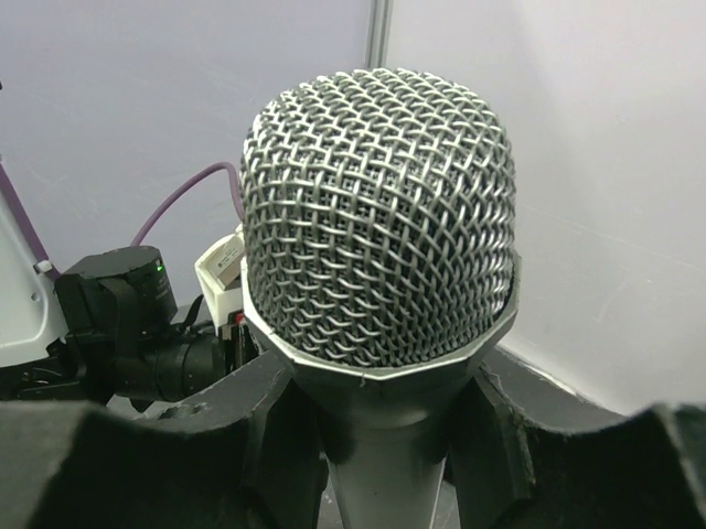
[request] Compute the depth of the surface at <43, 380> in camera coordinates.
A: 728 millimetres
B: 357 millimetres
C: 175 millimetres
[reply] B
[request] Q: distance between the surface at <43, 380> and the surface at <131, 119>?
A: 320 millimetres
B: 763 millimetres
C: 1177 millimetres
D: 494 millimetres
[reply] D
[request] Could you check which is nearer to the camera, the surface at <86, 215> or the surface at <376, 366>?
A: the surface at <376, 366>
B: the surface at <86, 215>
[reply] A
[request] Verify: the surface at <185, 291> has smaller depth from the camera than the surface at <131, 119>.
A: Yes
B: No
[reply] B
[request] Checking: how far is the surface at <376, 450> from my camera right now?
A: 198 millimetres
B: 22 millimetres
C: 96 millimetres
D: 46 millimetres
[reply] C
